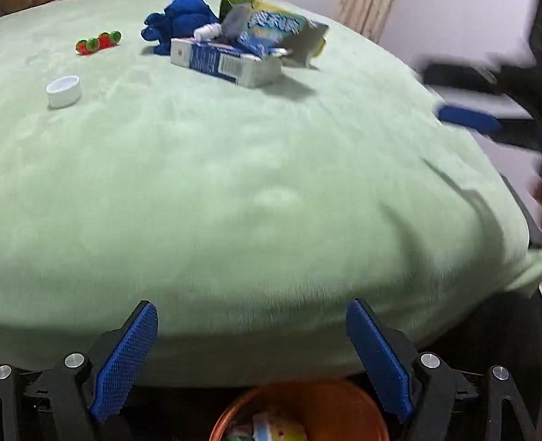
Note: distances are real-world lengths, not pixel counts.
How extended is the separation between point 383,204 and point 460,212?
0.086 m

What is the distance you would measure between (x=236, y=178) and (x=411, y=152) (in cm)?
17.1

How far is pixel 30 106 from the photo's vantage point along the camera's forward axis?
16.9cm

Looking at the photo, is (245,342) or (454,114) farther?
(454,114)

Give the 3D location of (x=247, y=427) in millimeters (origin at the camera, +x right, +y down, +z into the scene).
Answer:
(-34, 337, 369)

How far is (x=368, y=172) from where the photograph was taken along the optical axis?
7.42 inches

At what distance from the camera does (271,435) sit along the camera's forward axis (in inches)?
14.18

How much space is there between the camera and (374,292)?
156 millimetres

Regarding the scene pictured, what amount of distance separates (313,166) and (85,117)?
170 millimetres

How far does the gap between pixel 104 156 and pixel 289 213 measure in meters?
0.114

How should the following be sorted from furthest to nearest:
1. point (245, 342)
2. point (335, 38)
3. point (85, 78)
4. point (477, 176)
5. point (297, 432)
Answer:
point (335, 38) > point (297, 432) > point (477, 176) > point (85, 78) > point (245, 342)

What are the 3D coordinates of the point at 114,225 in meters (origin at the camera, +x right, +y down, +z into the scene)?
(-0.075, 0.002, 0.120)

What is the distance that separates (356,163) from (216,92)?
130 millimetres

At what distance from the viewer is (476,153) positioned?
1.018ft

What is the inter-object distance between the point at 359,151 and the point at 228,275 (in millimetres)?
139

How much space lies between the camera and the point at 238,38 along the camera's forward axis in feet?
0.772

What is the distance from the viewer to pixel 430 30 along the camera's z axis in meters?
1.436

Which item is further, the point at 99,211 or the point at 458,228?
the point at 458,228

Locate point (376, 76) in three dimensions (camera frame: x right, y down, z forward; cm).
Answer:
(17.8, -24.0, 40.1)

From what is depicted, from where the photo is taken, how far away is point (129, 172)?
0.141 m

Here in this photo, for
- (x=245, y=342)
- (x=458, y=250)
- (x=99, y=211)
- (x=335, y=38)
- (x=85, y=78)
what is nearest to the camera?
(x=99, y=211)

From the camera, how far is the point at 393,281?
158 mm
